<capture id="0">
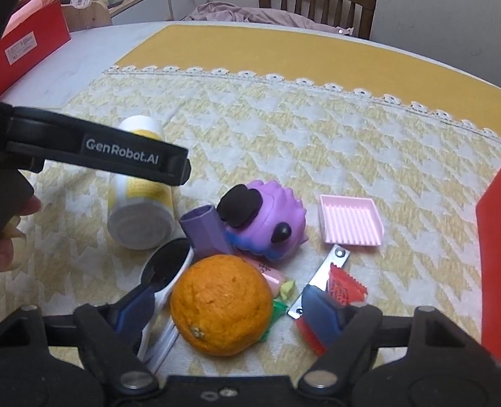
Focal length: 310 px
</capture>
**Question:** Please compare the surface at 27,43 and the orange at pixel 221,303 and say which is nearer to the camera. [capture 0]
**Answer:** the orange at pixel 221,303

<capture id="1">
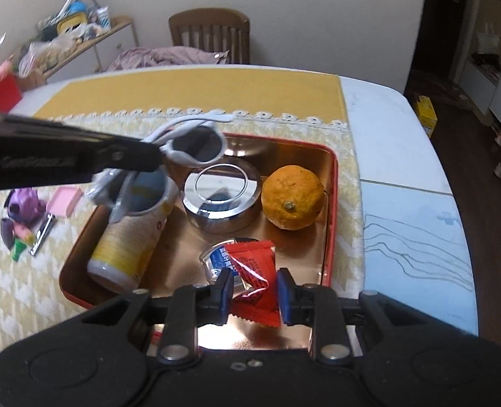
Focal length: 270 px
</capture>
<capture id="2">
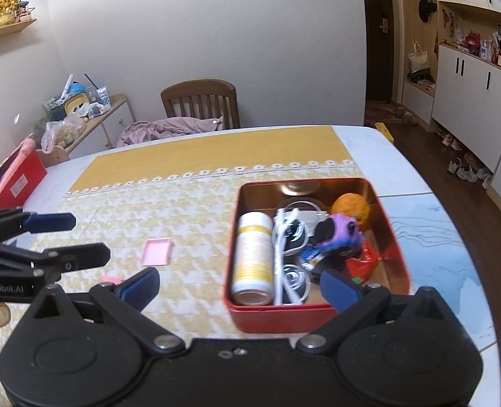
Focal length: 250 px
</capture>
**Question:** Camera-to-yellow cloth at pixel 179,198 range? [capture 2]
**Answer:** 435 mm

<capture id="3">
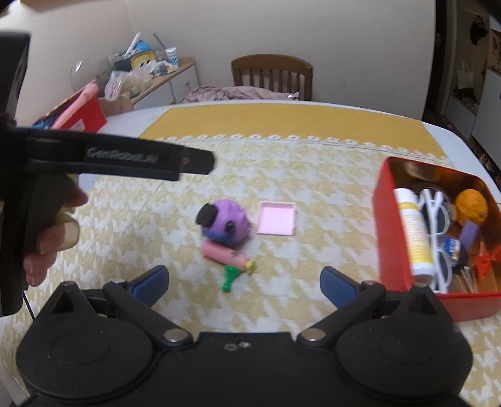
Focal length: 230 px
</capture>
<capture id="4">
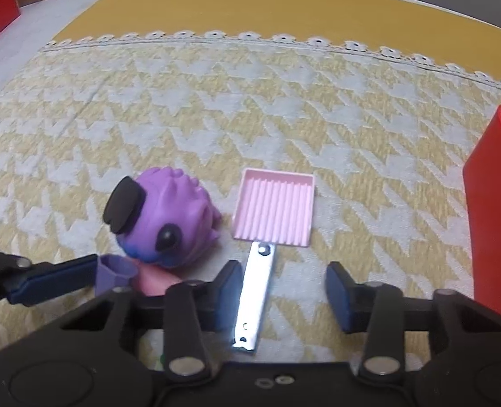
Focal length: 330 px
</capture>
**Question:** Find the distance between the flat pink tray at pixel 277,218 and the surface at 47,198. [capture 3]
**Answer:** 233 mm

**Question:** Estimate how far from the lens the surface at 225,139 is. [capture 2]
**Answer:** 579 mm

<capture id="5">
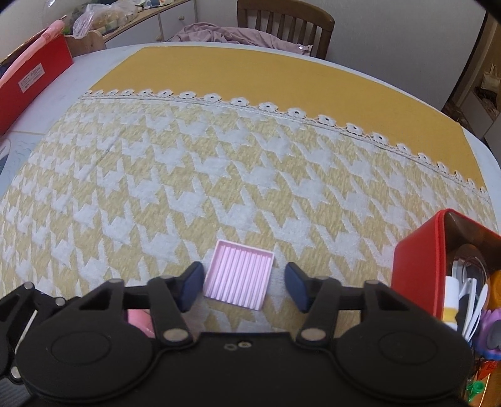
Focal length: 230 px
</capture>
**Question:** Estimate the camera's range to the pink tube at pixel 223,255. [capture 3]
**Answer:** 235 mm

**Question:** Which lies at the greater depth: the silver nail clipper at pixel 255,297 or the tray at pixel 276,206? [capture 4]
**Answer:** the tray

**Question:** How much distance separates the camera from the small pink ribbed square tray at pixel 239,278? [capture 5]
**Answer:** 160 mm

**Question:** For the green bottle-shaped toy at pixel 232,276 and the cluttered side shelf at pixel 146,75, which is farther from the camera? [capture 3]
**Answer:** the cluttered side shelf

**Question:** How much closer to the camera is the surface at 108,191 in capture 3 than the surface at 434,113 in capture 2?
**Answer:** 1512 mm

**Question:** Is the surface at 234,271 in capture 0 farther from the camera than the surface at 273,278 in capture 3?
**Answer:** no

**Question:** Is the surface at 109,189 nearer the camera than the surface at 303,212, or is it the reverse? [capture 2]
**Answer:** the surface at 303,212

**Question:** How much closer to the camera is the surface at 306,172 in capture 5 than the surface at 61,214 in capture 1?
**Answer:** 64 mm

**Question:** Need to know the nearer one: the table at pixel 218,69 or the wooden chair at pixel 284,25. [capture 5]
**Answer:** the table

